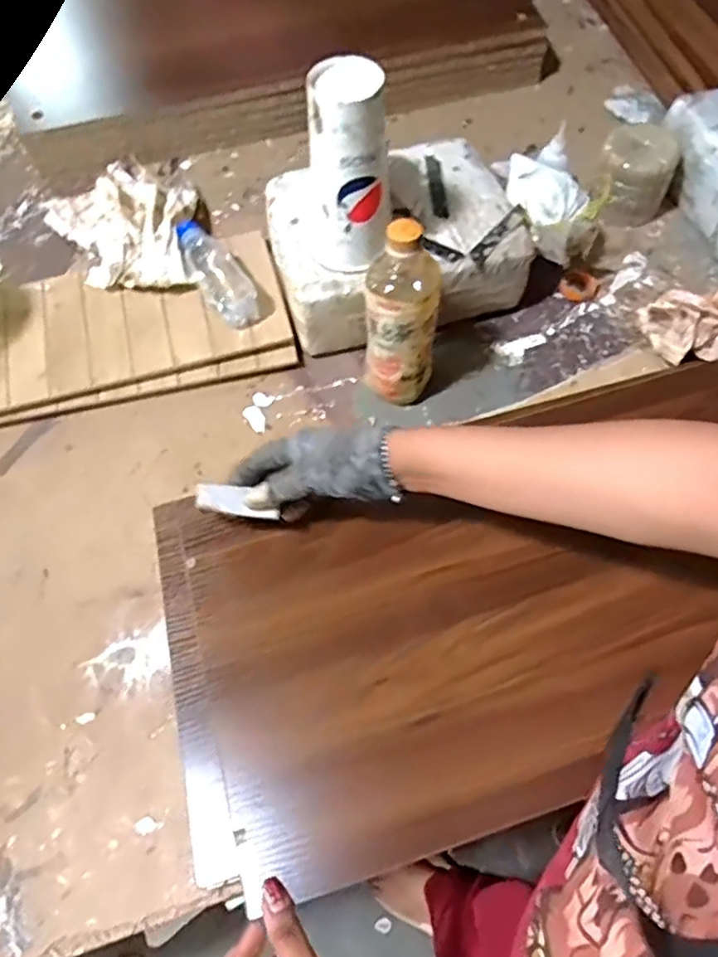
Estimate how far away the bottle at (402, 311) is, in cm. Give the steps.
Edge pixels: (402, 216), (402, 405)
Actual size ≈ 18.2 cm
Size in pixels = 405 - 216 = 189 px
Focal length ≈ 620 px
Distance = focal length · actual size / size in pixels = 620 · 18.2 / 189 = 59.7 cm
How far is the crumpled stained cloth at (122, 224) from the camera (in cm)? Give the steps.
Edge pixels: (44, 216), (196, 216)
Actual size ≈ 18.6 cm
Size in pixels = 196 - 44 = 152 px
Distance = focal length · actual size / size in pixels = 620 · 18.6 / 152 = 75.9 cm
